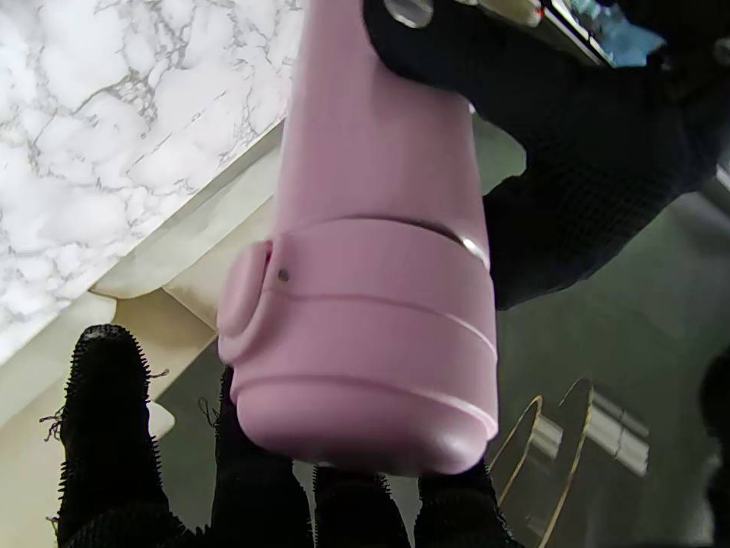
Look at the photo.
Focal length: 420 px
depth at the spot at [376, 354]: 7 cm.
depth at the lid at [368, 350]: 7 cm.
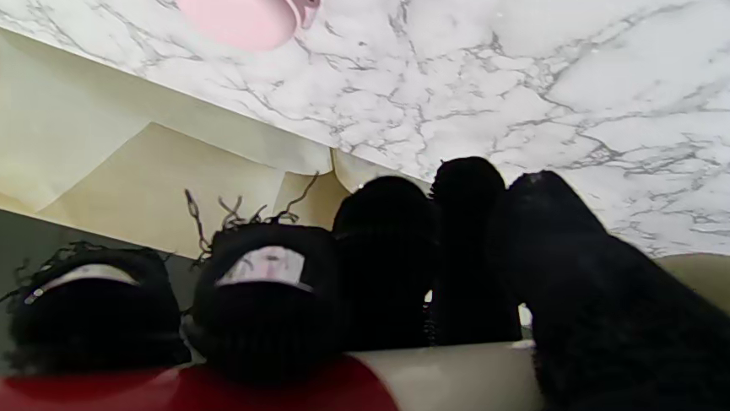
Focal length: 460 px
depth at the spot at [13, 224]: 47 cm.
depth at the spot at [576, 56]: 26 cm.
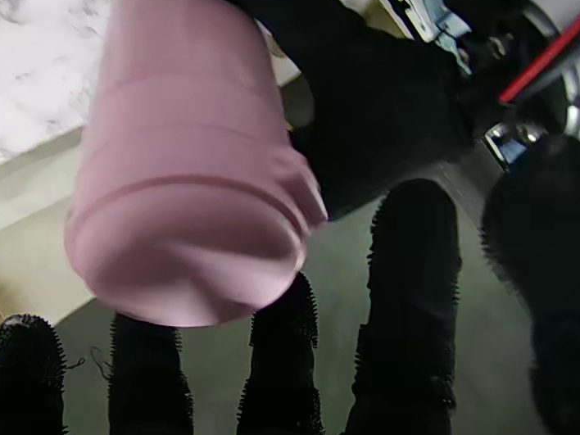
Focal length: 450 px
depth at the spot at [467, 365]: 97 cm.
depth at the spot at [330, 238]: 90 cm.
